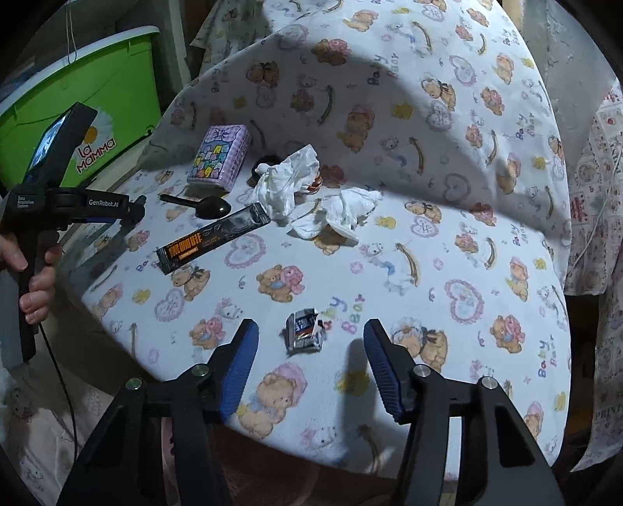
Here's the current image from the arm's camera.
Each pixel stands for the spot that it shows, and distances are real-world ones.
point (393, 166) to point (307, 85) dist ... 4.4 in
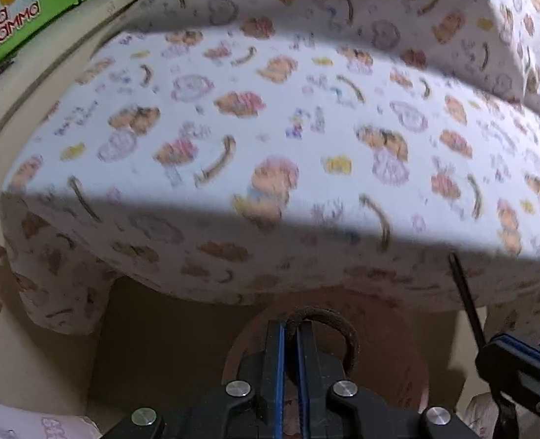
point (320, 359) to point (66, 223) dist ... 7.1 in
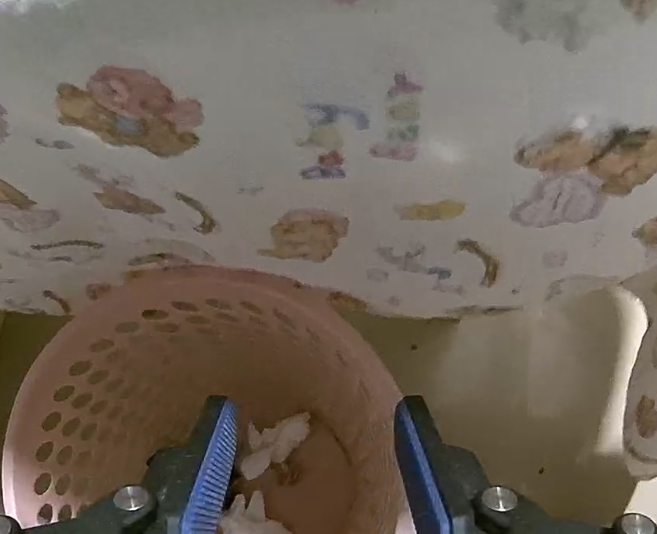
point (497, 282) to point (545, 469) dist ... 12.0 in
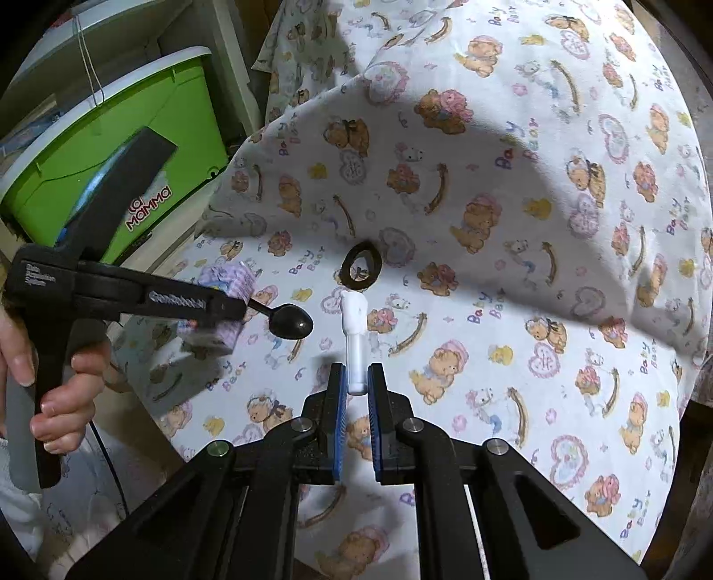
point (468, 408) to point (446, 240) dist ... 4.6 in
